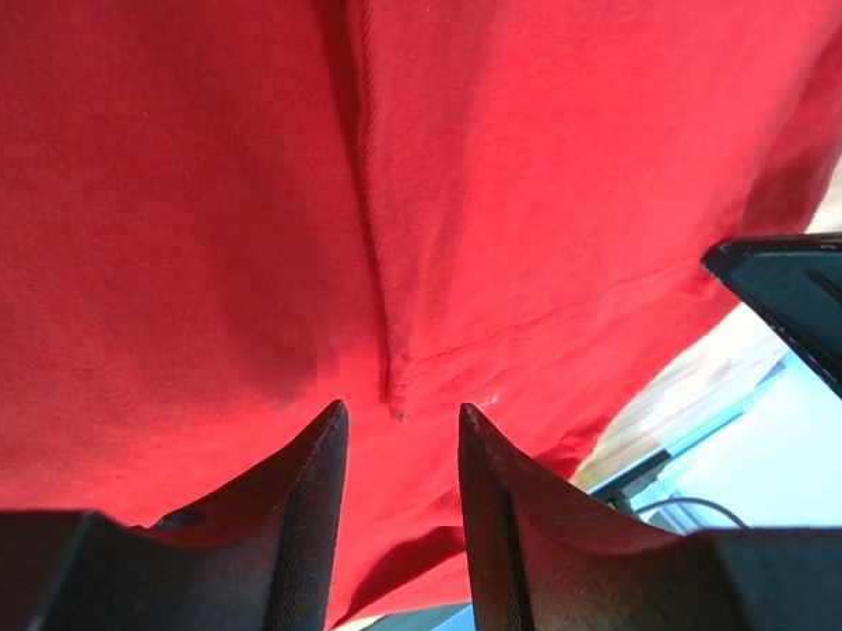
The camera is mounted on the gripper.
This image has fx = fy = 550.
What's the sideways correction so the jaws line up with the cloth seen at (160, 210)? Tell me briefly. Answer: Looks like 4.2 cm to the left.
